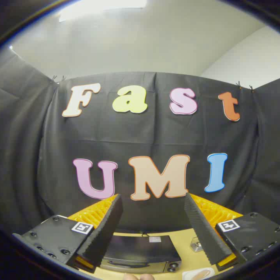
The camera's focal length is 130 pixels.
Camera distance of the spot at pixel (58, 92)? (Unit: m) About 0.873 meters from the camera.
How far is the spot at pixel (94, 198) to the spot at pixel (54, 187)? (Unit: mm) They're about 334 millimeters apart.
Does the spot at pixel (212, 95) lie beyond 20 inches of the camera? Yes.
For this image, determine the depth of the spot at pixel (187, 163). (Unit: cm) Close to 69.4 centimeters.
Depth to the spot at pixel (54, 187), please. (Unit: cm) It's roughly 70.3 centimeters from the lens.
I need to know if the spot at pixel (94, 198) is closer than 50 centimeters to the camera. No.
